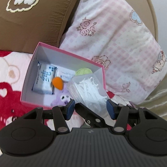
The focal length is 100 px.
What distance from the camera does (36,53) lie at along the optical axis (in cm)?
31.7

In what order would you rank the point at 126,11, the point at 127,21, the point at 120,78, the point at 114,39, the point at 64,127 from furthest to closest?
the point at 120,78 > the point at 114,39 > the point at 127,21 > the point at 126,11 > the point at 64,127

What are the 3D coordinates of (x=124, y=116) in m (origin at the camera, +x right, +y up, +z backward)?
(0.037, -0.031, -0.078)

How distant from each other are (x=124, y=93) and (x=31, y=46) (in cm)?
52.7

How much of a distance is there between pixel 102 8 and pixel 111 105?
31.4cm

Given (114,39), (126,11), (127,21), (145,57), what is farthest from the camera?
(145,57)

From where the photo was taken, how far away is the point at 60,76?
0.379m

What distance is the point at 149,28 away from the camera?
328 mm

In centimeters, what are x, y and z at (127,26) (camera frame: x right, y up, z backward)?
(16.7, 22.0, -29.2)

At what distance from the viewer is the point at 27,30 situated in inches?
10.36

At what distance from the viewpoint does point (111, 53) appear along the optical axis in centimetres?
38.9

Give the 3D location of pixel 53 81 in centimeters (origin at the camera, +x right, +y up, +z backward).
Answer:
(-11.3, 0.7, -34.7)

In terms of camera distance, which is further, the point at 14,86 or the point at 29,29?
the point at 14,86

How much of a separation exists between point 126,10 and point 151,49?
227mm

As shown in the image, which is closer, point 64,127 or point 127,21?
point 64,127

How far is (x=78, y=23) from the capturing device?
12.40 inches

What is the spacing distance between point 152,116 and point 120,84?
0.432m

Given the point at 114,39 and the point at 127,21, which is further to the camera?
the point at 114,39

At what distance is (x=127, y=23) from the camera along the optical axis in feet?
0.927

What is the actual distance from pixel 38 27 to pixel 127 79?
475 mm

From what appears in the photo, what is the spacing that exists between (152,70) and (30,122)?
57.4cm

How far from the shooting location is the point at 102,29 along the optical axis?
31.0cm

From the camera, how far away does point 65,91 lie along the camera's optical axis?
0.358m
